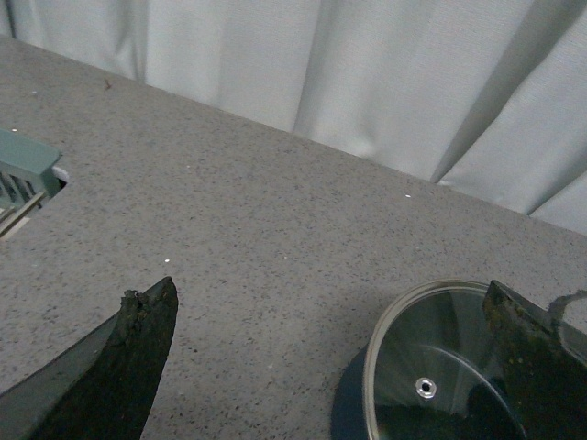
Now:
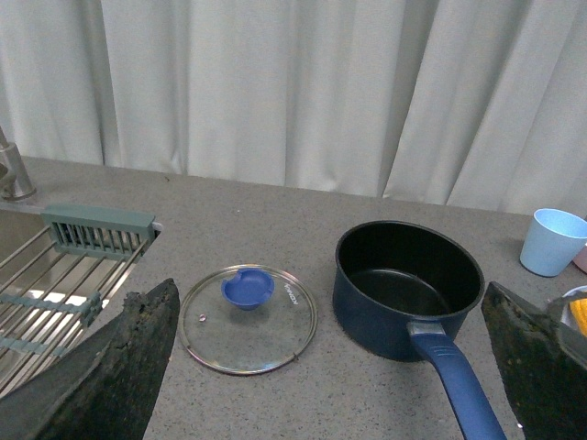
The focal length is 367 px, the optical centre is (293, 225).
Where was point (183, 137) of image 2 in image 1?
[139, 16]
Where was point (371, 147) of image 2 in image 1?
[452, 104]
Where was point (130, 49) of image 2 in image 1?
out of view
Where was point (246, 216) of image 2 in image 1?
[217, 182]
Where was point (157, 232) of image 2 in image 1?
[61, 183]
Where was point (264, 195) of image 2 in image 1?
[256, 145]
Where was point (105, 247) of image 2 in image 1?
out of view
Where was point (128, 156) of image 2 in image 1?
[48, 31]
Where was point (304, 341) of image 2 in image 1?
out of view
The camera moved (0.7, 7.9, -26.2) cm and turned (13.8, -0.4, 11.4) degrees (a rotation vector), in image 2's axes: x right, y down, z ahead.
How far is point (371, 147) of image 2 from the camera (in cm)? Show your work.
Match in image 1: (452, 104)
Lens distortion: small
With the camera's turn undone = (452, 104) rotated by (-13.8, 0.4, -11.4) degrees = (429, 169)
Shift in x = 429 - 371 = 58 px
Pixels from centre = 429 - 293 = 136 px
Depth = (focal length · move right - pixels from centre · move ahead) / shift = (367 · 0.7 - 136 · (-26.2)) / 58 = (256.9 - (-3563.2)) / 58 = 3820.1 / 58 = 65.9 cm
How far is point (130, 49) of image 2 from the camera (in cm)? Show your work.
Match in image 1: out of view, so can't triangulate
Depth by eye ≈ 62.8 cm
